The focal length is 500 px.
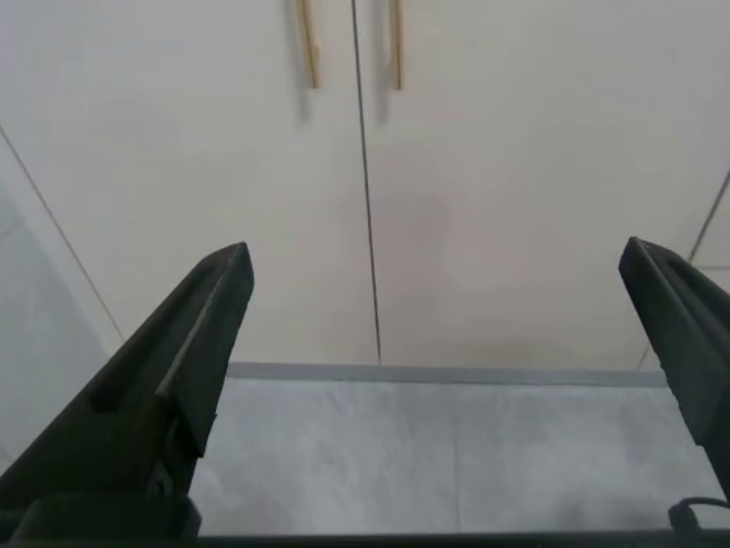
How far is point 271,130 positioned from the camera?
0.516m

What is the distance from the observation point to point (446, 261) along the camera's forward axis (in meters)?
0.600

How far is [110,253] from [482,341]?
50.1 cm

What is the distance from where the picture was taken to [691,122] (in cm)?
45.9

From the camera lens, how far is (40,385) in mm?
679

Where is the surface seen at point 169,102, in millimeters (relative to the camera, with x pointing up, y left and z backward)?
(170, 194, -512)

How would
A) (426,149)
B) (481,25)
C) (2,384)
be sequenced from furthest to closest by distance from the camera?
(2,384) > (426,149) > (481,25)

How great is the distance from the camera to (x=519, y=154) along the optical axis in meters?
0.501

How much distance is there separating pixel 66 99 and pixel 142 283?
0.245 meters

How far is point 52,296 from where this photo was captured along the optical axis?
2.249 ft

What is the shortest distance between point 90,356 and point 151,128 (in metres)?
0.396

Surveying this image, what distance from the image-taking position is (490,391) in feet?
2.825

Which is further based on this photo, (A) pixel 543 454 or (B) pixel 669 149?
(A) pixel 543 454

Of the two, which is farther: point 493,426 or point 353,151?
point 493,426

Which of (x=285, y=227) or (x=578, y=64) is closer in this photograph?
(x=578, y=64)

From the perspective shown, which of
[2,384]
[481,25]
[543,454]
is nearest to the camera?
[481,25]

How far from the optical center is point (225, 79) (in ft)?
1.604

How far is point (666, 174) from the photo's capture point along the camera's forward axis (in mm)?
495

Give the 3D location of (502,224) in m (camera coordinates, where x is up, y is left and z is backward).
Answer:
(0.056, -0.157, -0.557)

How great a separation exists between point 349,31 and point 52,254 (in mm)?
486

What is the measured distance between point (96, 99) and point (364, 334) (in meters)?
0.411

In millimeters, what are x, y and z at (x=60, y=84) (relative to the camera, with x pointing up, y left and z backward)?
(188, 301, -516)

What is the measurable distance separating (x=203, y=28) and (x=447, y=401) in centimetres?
65.9
